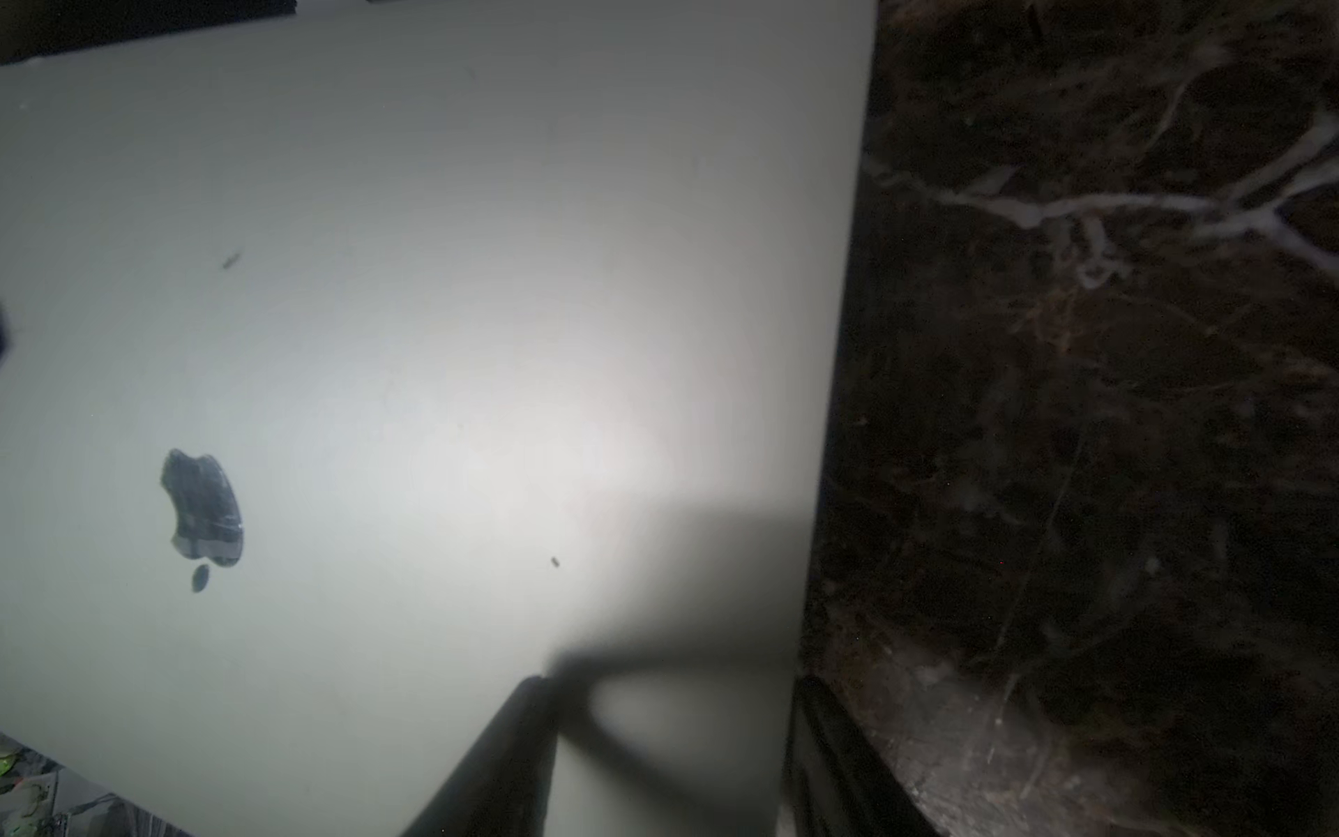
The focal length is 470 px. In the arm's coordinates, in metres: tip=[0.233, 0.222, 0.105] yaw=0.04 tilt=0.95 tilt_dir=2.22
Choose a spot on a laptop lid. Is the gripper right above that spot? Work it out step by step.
Laptop lid: at (436, 324)
Where the gripper would land: (665, 697)
Error right in the image ≈ -0.015 m
Error up in the image ≈ 0.063 m
Image right, in the arm's axes = (cos(yaw), sin(yaw)) = (cos(0.04), sin(0.04)) = (0.999, 0.040)
Image up, in the arm's axes = (-sin(yaw), cos(yaw)) = (-0.040, 0.999)
Move = error right * image right + error up * image up = -0.015 * (0.999, 0.040) + 0.063 * (-0.040, 0.999) = (-0.018, 0.062) m
Goal = tip + move = (0.233, 0.222) + (-0.018, 0.062) = (0.215, 0.284) m
Length of the move = sqrt((-0.018)^2 + 0.062^2) = 0.065 m
Lined up (within 0.02 m)? 0.065 >= 0.02, so no
